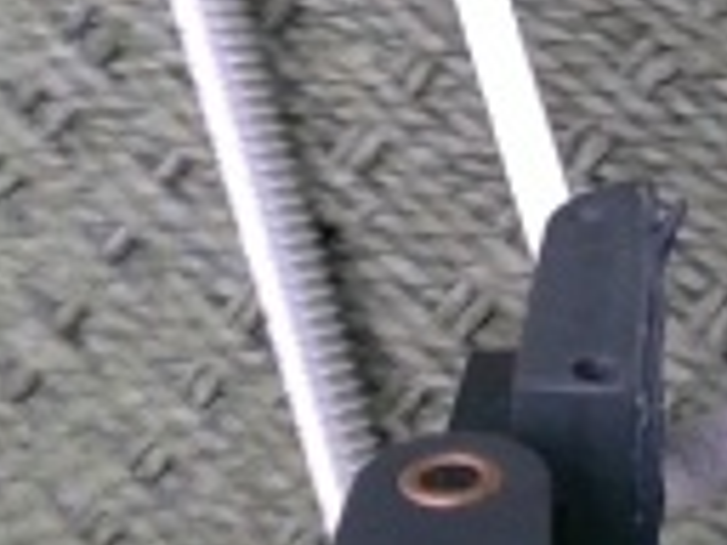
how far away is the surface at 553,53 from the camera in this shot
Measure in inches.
6.2 inches
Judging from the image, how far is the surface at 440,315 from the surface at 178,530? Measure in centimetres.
4.9 centimetres
